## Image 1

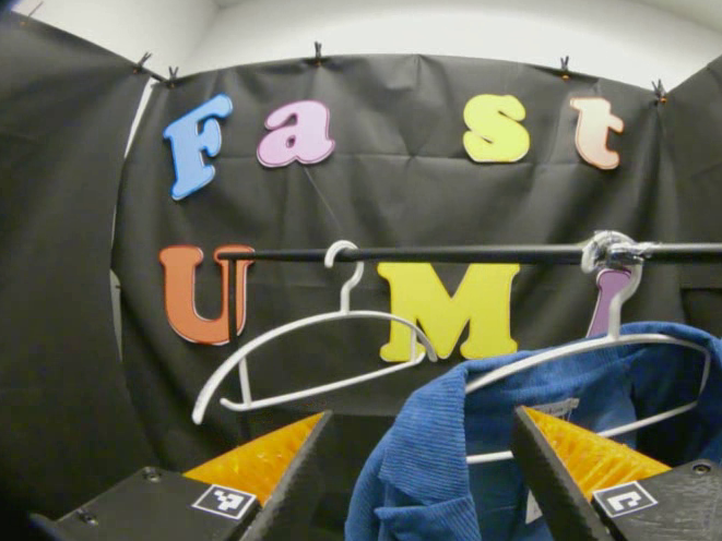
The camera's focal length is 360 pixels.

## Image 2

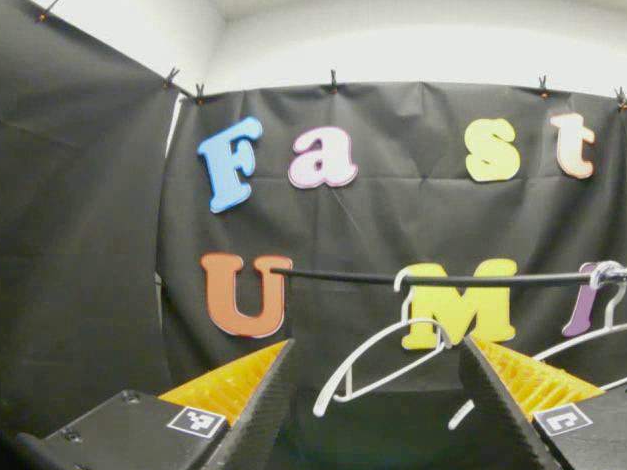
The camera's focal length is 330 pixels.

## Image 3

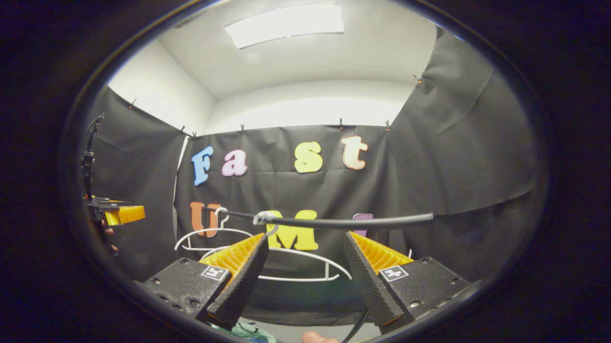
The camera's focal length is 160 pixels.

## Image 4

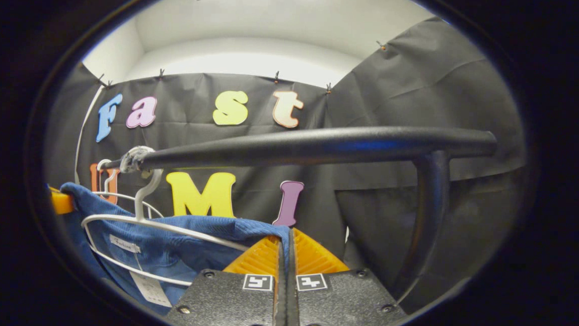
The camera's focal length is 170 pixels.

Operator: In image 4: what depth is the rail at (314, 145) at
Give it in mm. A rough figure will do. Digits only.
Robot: 62
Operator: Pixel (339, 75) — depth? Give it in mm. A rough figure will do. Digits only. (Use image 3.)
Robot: 1815
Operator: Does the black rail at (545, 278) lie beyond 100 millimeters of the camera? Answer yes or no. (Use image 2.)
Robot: Yes
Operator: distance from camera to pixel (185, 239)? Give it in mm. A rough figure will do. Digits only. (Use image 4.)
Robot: 118
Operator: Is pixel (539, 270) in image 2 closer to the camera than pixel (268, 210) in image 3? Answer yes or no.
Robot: Yes
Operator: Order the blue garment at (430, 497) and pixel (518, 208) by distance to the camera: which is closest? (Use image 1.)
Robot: blue garment at (430, 497)
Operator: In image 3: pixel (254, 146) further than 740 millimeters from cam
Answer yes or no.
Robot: Yes
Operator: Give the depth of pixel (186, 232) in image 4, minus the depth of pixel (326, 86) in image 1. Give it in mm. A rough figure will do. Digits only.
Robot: -657
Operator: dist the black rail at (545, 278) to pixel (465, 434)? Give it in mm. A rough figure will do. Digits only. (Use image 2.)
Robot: 799
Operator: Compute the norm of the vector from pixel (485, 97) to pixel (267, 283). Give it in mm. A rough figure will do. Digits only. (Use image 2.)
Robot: 905
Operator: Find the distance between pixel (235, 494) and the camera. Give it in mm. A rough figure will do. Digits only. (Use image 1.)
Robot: 74
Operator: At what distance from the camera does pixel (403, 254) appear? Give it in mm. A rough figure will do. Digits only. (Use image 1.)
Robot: 315
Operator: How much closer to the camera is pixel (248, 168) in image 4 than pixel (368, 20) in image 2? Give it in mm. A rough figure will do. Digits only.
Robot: 742
